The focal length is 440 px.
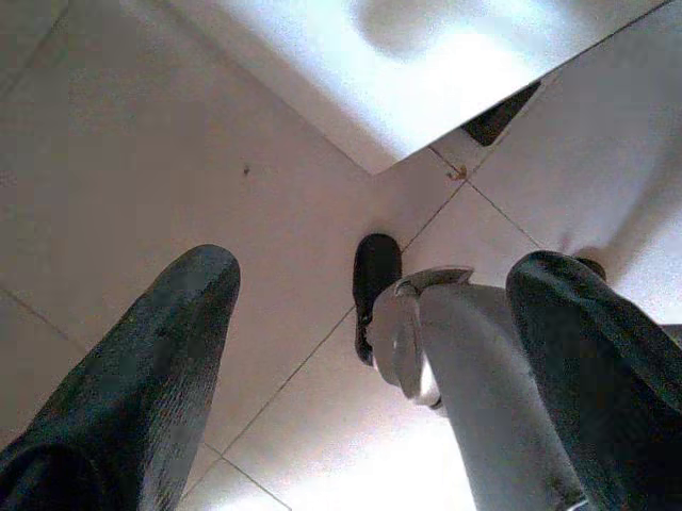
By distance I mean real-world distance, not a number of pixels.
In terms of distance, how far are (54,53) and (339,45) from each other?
51.2 centimetres

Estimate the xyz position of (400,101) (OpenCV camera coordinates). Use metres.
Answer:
(0.038, -0.105, 0.297)

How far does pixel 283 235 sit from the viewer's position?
60.5cm

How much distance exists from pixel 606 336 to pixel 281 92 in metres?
0.54

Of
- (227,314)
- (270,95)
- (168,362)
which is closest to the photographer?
(168,362)

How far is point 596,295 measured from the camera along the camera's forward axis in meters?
0.08

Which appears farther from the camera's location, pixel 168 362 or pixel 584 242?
pixel 584 242

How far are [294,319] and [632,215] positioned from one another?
508 millimetres

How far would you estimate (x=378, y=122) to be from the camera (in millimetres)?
366

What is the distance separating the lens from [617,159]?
607 millimetres

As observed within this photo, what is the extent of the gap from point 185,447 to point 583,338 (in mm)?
71

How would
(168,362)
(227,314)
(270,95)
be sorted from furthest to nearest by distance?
(270,95)
(227,314)
(168,362)

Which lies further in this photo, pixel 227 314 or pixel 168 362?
pixel 227 314

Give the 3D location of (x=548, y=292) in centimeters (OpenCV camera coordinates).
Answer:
(4.1, 0.8, 8.7)

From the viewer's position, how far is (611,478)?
0.224 feet

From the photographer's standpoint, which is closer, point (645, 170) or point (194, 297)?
point (194, 297)

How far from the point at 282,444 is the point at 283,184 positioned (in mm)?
378

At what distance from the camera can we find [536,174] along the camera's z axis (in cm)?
61.5

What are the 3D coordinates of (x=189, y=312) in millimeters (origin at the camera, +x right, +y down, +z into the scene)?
(-26, 10, 72)

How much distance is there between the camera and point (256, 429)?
0.63 metres

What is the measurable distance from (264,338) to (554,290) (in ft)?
1.84

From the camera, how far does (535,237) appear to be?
2.053 ft

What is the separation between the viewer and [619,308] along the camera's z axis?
74 mm
